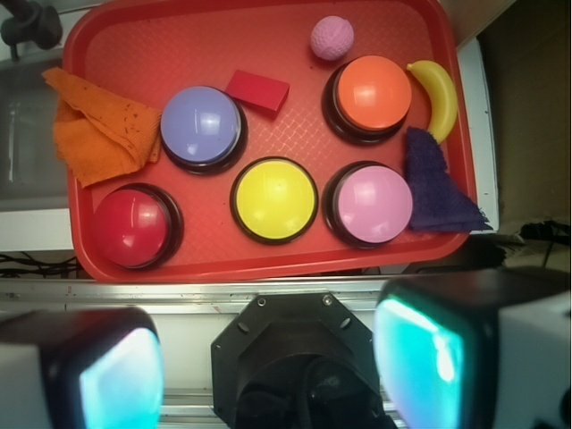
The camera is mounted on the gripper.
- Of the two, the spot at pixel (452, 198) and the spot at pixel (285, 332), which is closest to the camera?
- the spot at pixel (285, 332)
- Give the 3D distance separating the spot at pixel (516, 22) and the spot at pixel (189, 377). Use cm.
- about 49.2cm
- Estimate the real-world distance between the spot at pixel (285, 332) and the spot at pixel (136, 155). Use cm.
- about 21.1cm
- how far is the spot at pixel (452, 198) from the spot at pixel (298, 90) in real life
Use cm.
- about 19.2cm
